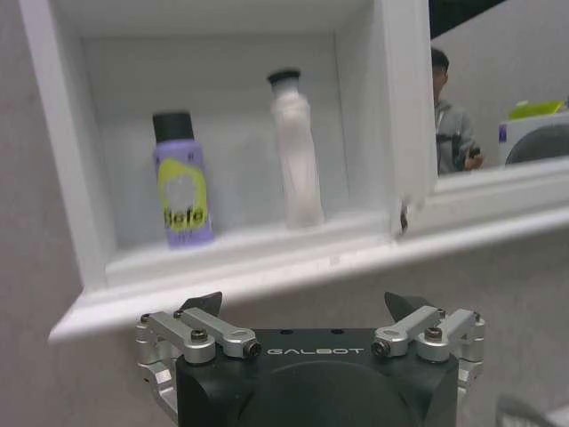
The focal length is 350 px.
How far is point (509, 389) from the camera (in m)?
0.553
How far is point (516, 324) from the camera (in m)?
0.541
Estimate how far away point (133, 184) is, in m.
0.355
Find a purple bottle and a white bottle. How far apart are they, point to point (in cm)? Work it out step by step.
Purple bottle: pixel (179, 155), depth: about 30.4 cm
White bottle: pixel (291, 108), depth: about 31.8 cm
Offset across the image: about 10.7 cm
Depth offset = 31.8 - 30.4 = 1.4 cm
Distance = sqrt(offset across the image^2 + depth offset^2) = sqrt(10.7^2 + 1.4^2) = 10.8 cm
